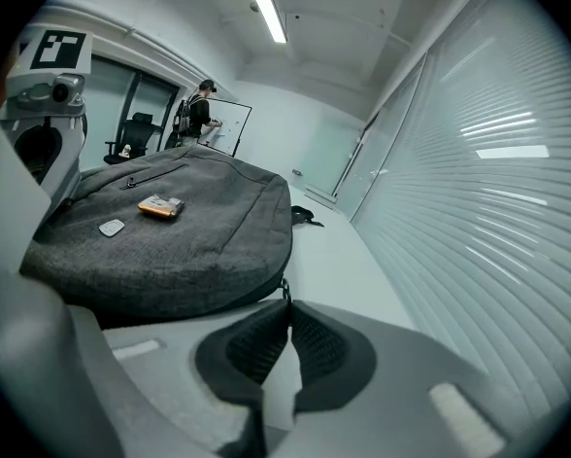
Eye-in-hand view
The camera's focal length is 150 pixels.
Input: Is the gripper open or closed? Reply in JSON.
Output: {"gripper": "closed"}
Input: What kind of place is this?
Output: It looks like an office or workroom with white walls and a whiteboard.
Input: which is nearer, the point at [255, 118] or the point at [375, 315]
Answer in a sentence.
Output: Comparing the point at [255, 118] with the point at [375, 315], the nearer to the camera is the point at [375, 315].
Input: Which one is less deep in the scene, the person at [205, 104] or the point at [415, 328]? Answer in a sentence.
Output: Of the person at [205, 104] and the point at [415, 328], the camera is closer to the point at [415, 328].
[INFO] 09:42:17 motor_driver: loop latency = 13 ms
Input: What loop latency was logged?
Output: The logged loop latency was 13 ms.
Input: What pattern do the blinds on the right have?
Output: They have a pattern of horizontal slats.
